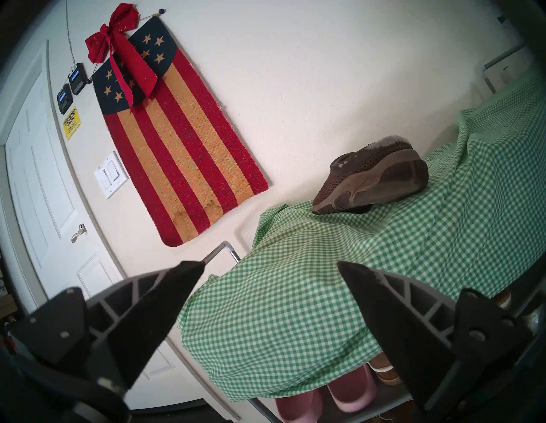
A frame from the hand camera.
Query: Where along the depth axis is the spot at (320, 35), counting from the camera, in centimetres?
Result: 49.4 centimetres
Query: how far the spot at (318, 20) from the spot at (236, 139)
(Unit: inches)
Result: 16.0 inches
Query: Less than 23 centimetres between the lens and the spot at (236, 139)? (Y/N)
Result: N
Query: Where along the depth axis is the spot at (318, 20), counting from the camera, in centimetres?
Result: 48.9 centimetres
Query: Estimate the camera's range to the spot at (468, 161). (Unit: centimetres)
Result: 18.3 centimetres
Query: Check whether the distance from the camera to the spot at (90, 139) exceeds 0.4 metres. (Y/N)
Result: Y
